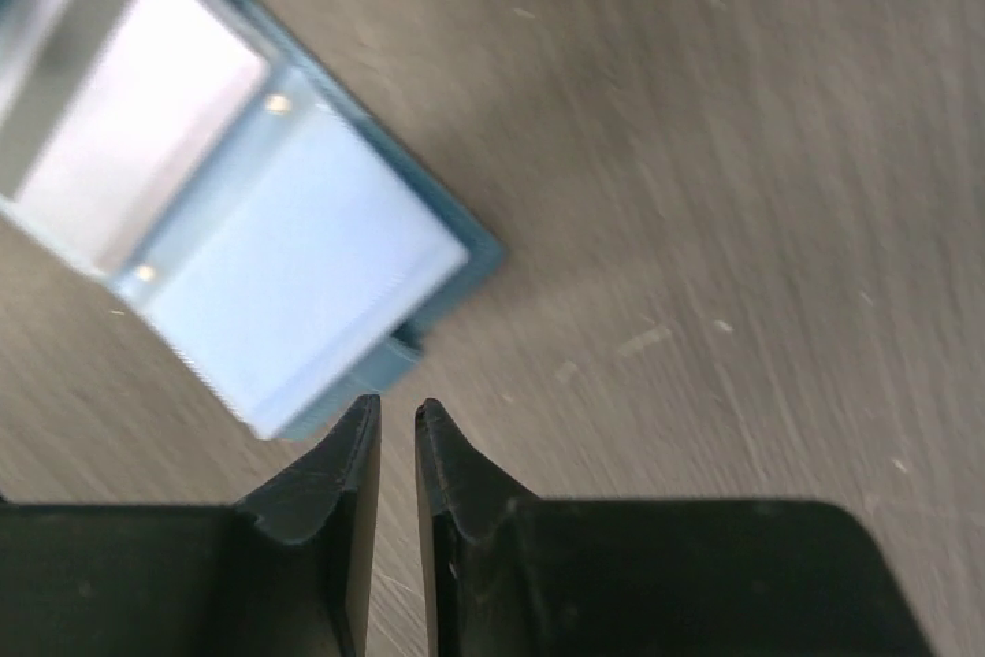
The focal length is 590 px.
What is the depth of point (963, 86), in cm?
15.2
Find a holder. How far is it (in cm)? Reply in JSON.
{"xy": [216, 233], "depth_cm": 17.9}
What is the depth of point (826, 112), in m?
0.158
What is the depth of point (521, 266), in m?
0.186
